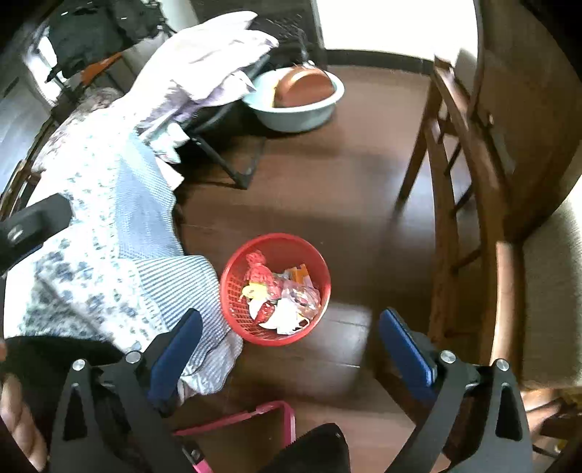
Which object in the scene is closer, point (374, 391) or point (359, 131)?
point (374, 391)

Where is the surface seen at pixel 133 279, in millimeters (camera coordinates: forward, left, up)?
(245, 214, -42)

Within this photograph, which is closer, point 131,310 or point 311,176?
point 131,310

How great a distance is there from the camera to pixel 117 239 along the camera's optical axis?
0.926 ft

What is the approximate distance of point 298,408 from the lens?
450 mm

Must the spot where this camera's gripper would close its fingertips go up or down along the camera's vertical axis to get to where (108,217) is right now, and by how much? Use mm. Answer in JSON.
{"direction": "up", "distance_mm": 89}

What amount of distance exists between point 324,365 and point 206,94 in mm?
691

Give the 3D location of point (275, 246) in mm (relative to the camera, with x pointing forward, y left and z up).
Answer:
(450, 34, 4)

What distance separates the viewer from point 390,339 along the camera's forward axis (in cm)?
9.1

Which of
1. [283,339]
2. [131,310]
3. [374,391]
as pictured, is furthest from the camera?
[374,391]

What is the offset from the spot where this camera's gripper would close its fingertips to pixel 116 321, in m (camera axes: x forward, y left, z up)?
(0.059, 0.203, -0.047)

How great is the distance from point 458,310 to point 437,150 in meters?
0.27

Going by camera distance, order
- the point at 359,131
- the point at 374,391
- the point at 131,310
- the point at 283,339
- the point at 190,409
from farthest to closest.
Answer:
the point at 359,131 → the point at 190,409 → the point at 374,391 → the point at 283,339 → the point at 131,310

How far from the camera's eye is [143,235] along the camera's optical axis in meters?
0.37

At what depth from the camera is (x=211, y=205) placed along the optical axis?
734 mm

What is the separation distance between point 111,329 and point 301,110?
747mm

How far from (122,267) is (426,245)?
674 millimetres

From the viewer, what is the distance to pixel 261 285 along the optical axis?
0.46 m

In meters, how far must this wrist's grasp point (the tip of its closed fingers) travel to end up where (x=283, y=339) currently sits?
0.25

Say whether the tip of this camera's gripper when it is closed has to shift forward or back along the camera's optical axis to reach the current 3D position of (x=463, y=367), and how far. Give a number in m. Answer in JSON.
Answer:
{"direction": "back", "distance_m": 0.074}

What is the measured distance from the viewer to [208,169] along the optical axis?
81.1cm

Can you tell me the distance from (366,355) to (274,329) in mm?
235

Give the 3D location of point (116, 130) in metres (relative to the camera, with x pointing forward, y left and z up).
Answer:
(0.382, 0.453, 0.305)

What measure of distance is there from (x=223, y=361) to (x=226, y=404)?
0.881 feet

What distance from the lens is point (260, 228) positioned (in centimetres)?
65.7

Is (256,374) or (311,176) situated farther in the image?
(311,176)

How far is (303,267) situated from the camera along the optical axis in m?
0.47
